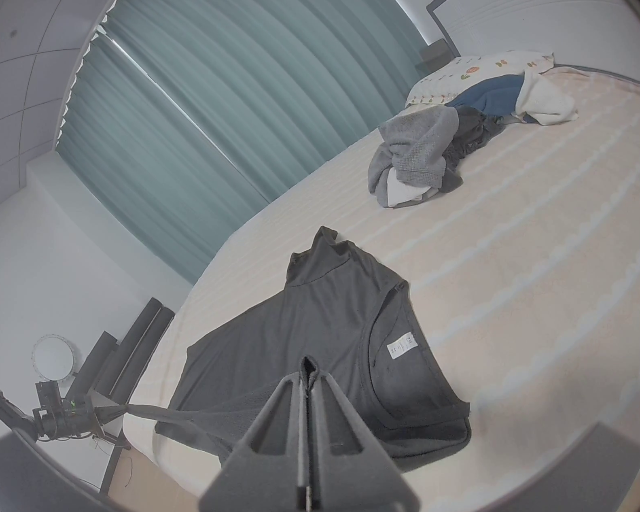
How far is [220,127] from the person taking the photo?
4.399 ft

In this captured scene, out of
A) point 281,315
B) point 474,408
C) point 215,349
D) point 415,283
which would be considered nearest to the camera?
point 474,408

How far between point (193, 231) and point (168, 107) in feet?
3.910

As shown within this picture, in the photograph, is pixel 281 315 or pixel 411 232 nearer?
pixel 411 232

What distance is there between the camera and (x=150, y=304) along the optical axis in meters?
1.830

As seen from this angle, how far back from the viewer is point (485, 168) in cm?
31.7

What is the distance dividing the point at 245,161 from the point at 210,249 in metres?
1.051

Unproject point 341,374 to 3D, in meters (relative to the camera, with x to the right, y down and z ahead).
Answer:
(0.026, 0.137, 0.221)

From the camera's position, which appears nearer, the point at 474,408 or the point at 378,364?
the point at 474,408

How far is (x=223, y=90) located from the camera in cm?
117.3

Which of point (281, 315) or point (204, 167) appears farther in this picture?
point (204, 167)

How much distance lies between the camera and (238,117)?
1308 mm

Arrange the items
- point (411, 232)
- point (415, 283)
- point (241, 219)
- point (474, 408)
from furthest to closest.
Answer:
point (241, 219), point (411, 232), point (415, 283), point (474, 408)

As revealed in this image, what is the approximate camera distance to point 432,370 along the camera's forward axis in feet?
0.564

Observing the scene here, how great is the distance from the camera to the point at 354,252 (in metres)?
0.364

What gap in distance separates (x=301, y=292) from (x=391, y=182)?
28.6 cm

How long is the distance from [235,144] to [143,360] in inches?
85.35

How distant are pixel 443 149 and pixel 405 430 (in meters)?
0.437

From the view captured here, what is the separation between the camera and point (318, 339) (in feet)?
0.943

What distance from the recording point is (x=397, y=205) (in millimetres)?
404

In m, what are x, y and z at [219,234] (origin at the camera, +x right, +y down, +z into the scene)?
(-1.000, -0.222, 1.940)

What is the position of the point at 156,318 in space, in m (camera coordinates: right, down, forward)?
(-1.768, 0.665, 1.806)

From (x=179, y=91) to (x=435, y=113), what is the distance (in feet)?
5.896
